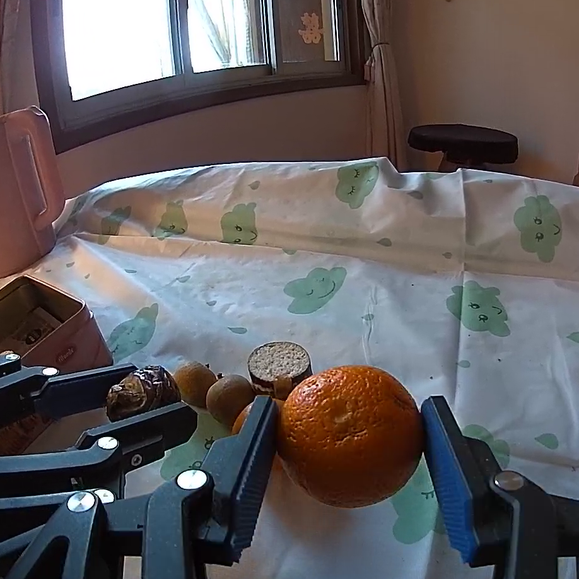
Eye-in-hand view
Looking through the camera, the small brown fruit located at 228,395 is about 18.3 cm away.
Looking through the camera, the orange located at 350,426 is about 10.3 cm away.
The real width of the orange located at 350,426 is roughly 4.3 cm.
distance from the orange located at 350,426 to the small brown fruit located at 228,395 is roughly 10.1 cm
